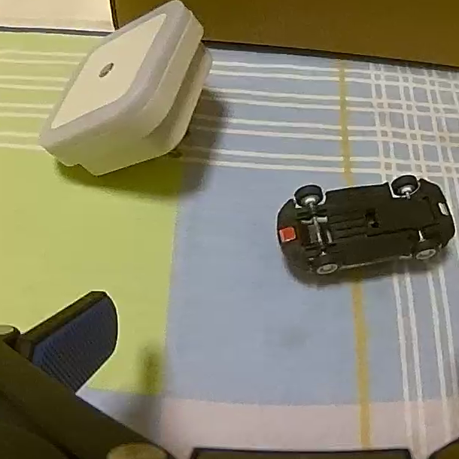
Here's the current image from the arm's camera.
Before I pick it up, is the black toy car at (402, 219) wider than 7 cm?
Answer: no
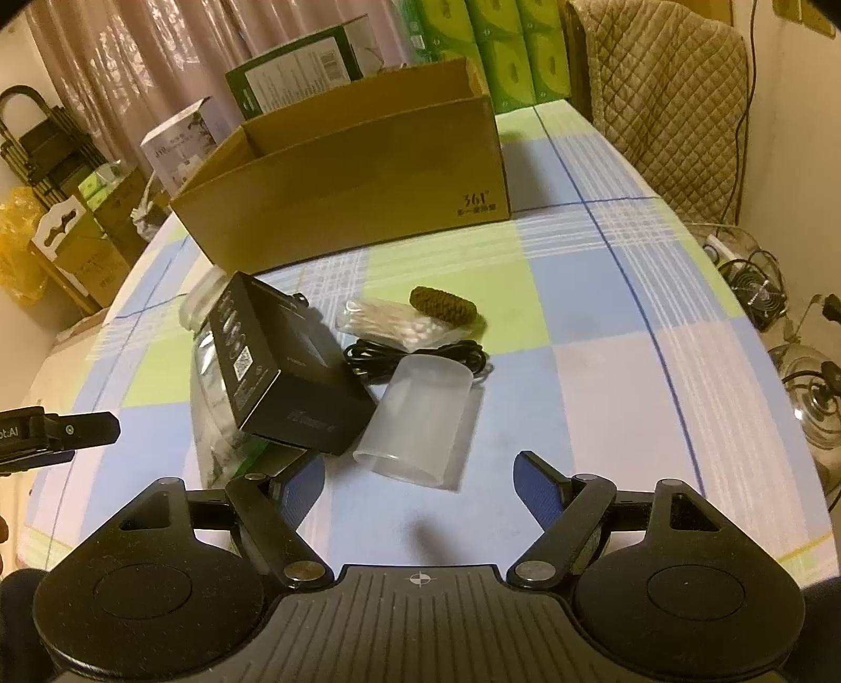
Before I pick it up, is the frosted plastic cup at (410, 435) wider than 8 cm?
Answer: no
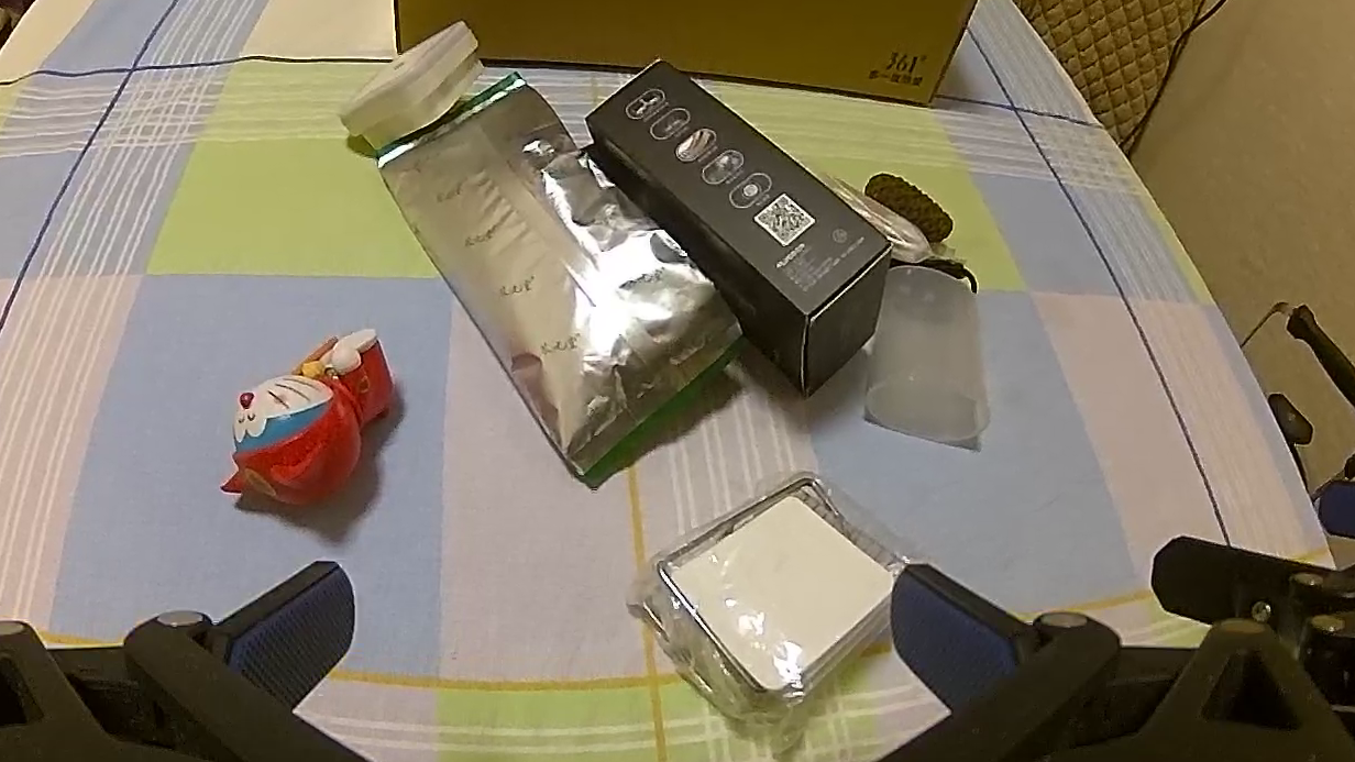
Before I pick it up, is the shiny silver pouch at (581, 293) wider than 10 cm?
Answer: no
